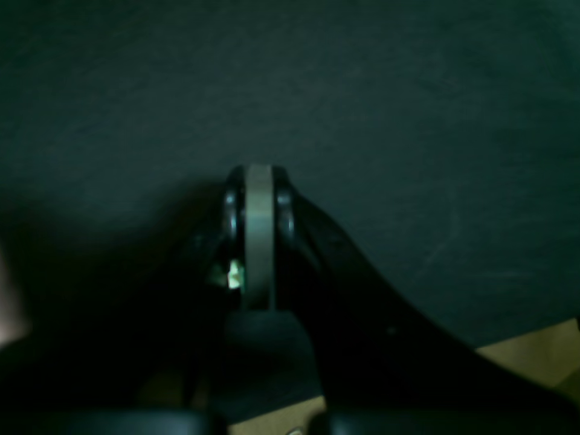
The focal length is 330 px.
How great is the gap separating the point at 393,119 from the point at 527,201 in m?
0.09

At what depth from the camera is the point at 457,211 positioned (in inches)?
6.48

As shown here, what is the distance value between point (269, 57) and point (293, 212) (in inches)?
2.99

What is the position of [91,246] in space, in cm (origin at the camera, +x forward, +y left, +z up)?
(12.5, 7.9, -1.1)

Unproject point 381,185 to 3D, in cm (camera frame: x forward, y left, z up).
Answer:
(15.2, -4.1, 1.5)

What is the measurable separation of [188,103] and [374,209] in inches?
3.61

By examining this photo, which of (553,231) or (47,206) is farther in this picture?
(553,231)

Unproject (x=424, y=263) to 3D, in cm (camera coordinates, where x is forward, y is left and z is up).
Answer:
(16.5, -6.4, -2.2)

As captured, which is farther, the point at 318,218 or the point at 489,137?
the point at 489,137

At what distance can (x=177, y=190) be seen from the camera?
13.0cm

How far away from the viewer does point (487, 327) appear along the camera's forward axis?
181mm

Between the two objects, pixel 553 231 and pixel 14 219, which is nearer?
pixel 14 219

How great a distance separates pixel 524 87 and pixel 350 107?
0.09 metres

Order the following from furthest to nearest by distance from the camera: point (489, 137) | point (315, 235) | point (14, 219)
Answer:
point (489, 137), point (14, 219), point (315, 235)

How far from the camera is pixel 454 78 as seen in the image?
0.502 feet

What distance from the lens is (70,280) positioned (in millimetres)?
125

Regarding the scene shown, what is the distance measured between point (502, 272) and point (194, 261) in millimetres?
167

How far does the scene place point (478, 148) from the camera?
162 mm

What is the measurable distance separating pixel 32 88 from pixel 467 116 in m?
0.18

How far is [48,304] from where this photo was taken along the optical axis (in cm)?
12.4

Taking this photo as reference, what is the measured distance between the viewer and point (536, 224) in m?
0.18

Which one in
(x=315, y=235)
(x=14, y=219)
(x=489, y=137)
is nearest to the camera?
(x=315, y=235)

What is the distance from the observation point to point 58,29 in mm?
111
